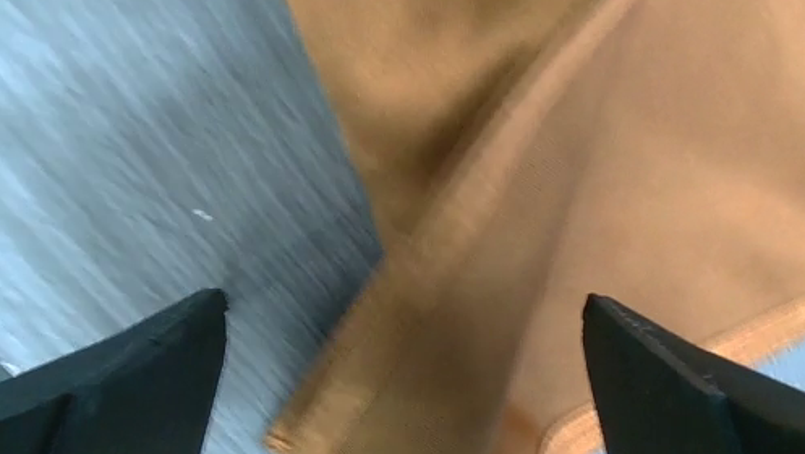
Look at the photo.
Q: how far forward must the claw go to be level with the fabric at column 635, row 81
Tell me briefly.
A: I'd say 5.7cm.
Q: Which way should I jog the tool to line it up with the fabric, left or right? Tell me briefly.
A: Confirmed: right.
